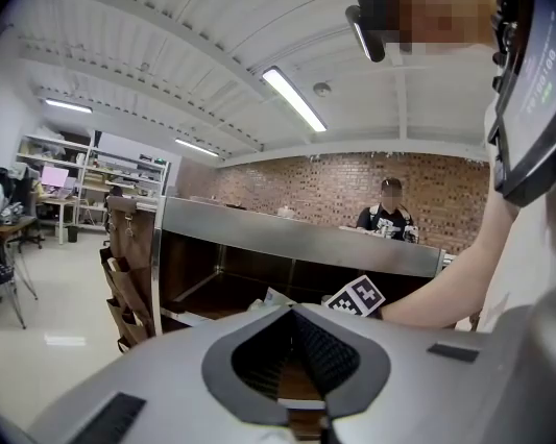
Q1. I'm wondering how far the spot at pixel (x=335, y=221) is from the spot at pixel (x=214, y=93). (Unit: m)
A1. Looks like 2.71 m.

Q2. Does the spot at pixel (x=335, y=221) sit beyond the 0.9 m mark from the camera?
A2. Yes.

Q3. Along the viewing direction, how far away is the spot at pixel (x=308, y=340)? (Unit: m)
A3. 0.08 m, roughly.

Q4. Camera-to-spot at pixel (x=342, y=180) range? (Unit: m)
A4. I'd estimate 2.31 m.

